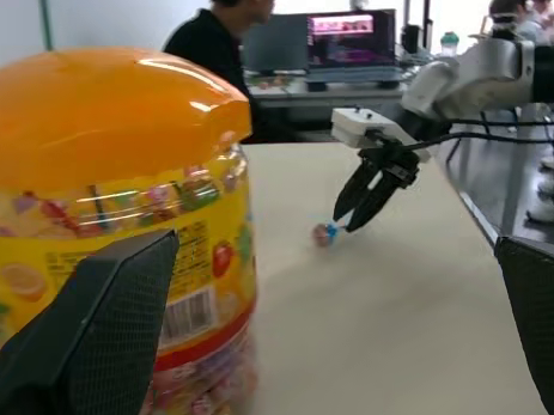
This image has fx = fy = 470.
Which lies at the greater depth: the surface at (146, 260) or the surface at (69, 68)? Answer in JSON.
=> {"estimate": "surface at (69, 68)"}
Measure the surface at (10, 273) to the surface at (69, 68), straight line. [m] Answer in JSON.
=> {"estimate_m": 0.093}
what is distance of the surface at (488, 107) to the camera
[m] Answer in JSON.
=> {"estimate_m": 0.439}
